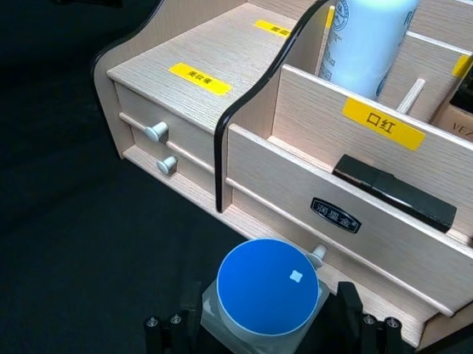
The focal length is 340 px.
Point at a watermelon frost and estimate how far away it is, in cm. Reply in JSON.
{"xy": [267, 289], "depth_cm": 17.2}
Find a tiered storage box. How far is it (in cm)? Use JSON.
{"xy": [384, 238], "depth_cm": 17.8}
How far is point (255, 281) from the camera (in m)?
0.174
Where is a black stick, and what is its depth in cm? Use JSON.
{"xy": [396, 191], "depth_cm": 20.8}
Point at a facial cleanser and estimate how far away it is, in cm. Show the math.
Position in the image: (367, 34)
Edges: (332, 23), (401, 42)
Size in pixels = √((401 - 332)² + (42 - 23)²) = 72 px
Physical size ≈ 4.1 cm
Distance = focal length · physical size / size in pixels = 340 · 4.1 / 72 = 19.4 cm
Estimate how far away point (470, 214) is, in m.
0.201
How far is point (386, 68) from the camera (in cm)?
20.6
